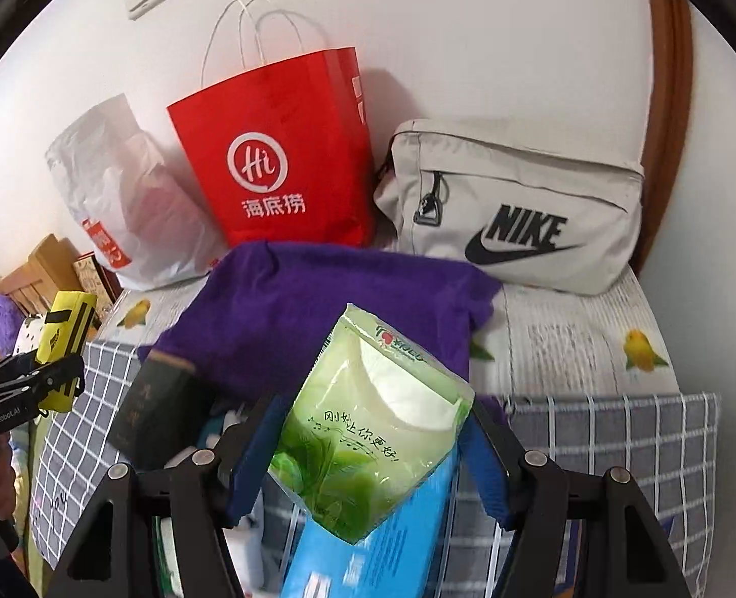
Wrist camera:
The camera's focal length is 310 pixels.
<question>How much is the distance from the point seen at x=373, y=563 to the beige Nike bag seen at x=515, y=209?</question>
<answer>about 0.342 m</answer>
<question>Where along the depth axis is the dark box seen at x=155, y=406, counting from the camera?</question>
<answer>about 0.232 m</answer>
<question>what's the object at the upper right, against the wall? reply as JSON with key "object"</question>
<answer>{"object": "beige Nike bag"}</answer>
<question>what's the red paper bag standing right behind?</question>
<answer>the purple cloth</answer>
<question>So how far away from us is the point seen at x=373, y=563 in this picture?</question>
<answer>about 0.138 m</answer>
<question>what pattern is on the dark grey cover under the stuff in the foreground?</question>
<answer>white grid lines</answer>
